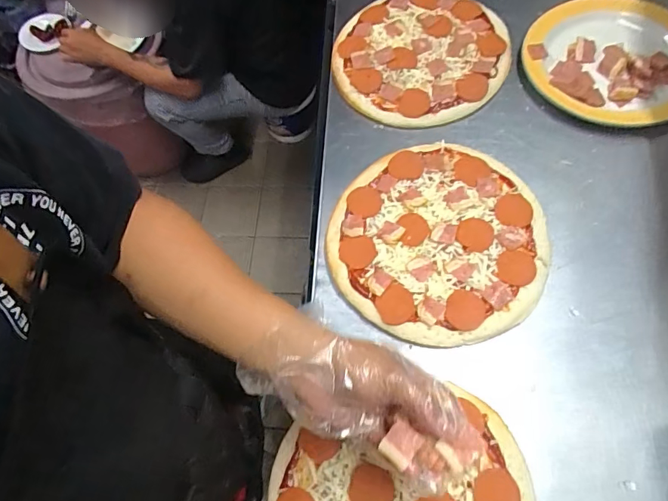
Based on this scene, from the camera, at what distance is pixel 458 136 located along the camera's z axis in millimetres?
653

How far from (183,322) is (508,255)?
380 millimetres

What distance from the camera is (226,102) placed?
1.370 meters

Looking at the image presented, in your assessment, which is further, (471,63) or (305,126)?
(305,126)

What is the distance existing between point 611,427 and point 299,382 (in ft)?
1.154

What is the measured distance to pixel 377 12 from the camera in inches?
29.36

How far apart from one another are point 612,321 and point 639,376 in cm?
6.5

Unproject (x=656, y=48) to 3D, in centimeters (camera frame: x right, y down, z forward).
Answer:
(48.4, -30.3, 69.3)

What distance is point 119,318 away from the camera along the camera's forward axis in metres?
0.313

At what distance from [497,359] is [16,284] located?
0.456m

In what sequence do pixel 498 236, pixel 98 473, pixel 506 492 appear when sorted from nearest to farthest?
pixel 98 473, pixel 506 492, pixel 498 236

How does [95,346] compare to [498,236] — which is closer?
[95,346]

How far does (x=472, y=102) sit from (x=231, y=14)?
98.9 cm

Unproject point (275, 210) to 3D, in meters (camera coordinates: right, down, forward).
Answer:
(-0.218, -0.148, 1.702)

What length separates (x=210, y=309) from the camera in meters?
0.373

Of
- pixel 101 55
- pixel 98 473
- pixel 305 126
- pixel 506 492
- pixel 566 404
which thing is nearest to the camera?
pixel 98 473

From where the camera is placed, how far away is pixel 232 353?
14.55 inches

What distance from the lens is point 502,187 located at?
1.921ft

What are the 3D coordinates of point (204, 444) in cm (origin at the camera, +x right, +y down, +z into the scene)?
(-10.5, 15.7, 36.7)

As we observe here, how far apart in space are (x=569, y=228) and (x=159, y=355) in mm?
509

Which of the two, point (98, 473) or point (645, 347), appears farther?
point (645, 347)

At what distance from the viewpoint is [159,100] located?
1313mm

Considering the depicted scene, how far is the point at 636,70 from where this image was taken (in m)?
0.668
